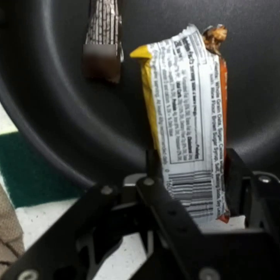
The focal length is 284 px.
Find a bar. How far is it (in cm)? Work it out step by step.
Position in the image: (185, 104)
Opposite edges: (152, 135), (225, 117)
Apparent size = √((225 − 152)² + (135 − 117)²) = 75 px
Actual size ≈ 4.0 cm
Distance from the camera = focal length × actual size ÷ apparent size = 284 × 4.0 ÷ 75 = 15.1 cm
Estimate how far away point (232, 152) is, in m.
0.161
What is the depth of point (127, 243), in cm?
28.8
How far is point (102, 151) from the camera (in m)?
0.235
